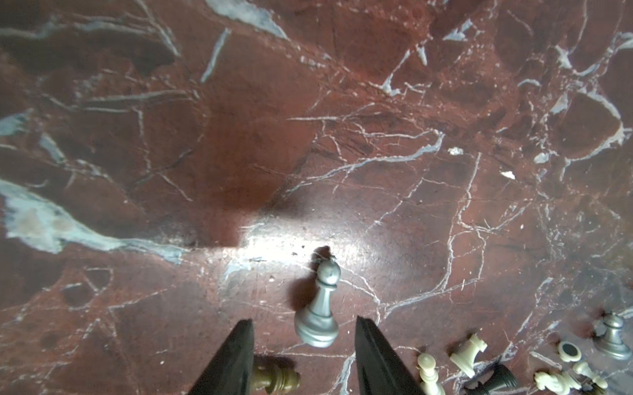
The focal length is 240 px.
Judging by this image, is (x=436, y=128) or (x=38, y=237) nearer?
(x=38, y=237)

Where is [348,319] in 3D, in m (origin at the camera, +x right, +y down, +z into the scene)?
(0.021, 0.075, 0.162)

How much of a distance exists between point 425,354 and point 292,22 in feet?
0.752

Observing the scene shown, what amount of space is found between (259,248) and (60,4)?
0.114m

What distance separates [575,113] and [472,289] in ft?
0.426

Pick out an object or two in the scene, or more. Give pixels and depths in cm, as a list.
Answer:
- toppled silver figurine (319,306): 14.5 cm

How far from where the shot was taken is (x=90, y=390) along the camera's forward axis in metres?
0.122

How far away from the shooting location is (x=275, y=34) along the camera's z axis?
0.320 ft

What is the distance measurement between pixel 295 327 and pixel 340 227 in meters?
0.065

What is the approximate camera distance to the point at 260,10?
0.093 metres

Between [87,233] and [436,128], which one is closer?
[87,233]

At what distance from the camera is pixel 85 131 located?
88 millimetres

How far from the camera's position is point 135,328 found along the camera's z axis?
11.9 cm

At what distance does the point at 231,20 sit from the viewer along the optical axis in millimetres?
91

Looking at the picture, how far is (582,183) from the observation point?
0.629 feet

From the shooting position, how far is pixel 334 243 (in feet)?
0.458

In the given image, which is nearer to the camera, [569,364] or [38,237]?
[38,237]

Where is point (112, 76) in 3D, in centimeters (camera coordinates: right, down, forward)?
(-7.6, -4.2, 8.5)
